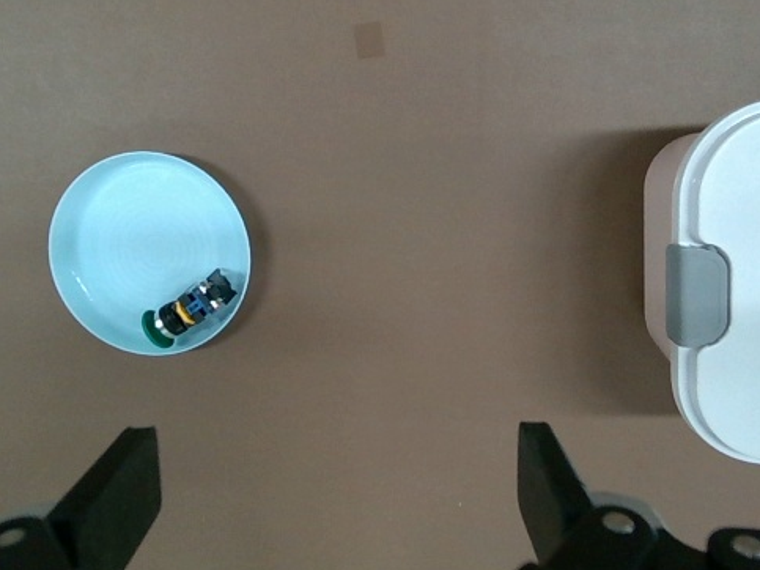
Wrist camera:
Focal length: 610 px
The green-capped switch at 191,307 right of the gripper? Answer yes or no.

No.

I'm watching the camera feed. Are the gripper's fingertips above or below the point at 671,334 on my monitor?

Below.

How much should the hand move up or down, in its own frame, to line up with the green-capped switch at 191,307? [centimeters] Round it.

6 cm down.

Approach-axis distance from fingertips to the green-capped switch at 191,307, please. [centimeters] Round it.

Around 35 cm.

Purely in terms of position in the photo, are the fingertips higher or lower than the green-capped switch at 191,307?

Lower.

